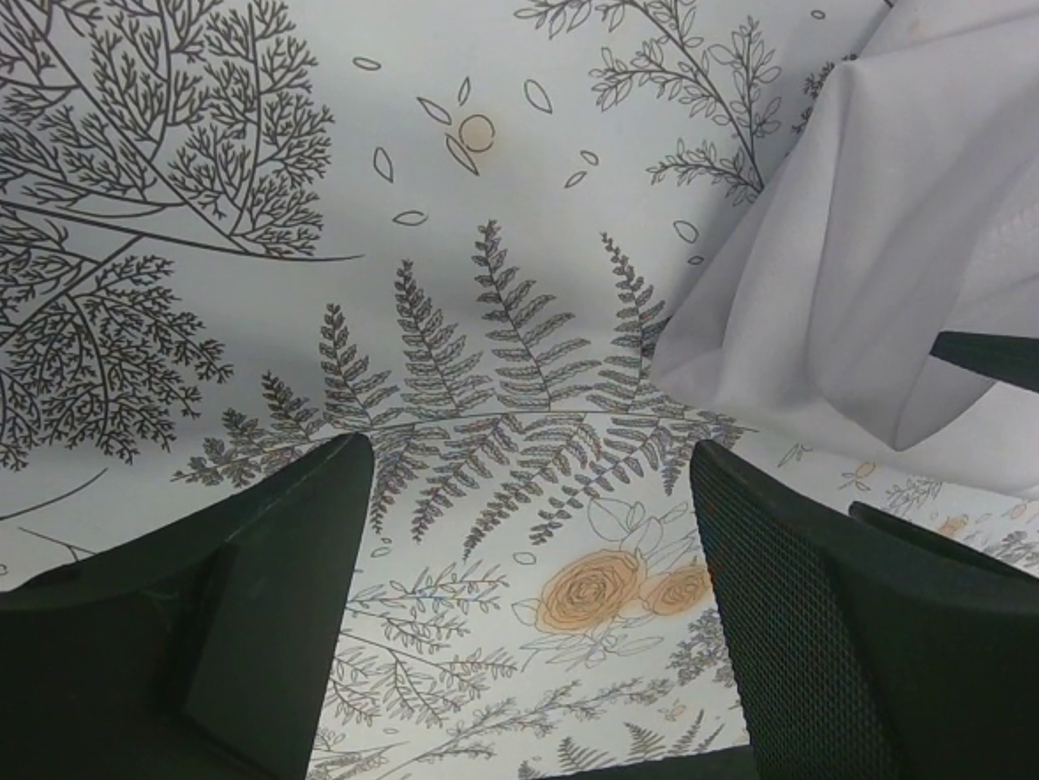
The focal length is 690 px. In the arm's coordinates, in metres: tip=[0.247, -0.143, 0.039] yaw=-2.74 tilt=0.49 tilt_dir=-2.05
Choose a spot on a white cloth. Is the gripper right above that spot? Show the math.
White cloth: pixel (939, 202)
Where the gripper would land: (484, 386)
Gap right in the picture ≈ 0.093 m
Gap up in the picture ≈ 0.046 m
Picture right, in the arm's axes = (cos(yaw), sin(yaw)) = (cos(-2.74), sin(-2.74)) = (-0.920, -0.391)
Picture up, in the arm's axes = (-sin(yaw), cos(yaw)) = (0.391, -0.920)
Move = gap right * picture right + gap up * picture up = 0.093 * (-0.920, -0.391) + 0.046 * (0.391, -0.920) = (-0.068, -0.079) m
Goal = tip + move = (0.247, -0.143) + (-0.068, -0.079) = (0.179, -0.222) m
Distance to move = sqrt((-0.068)^2 + (-0.079)^2) = 0.104 m
Lined up (within 0.02 m)? 0.104 >= 0.02, so no
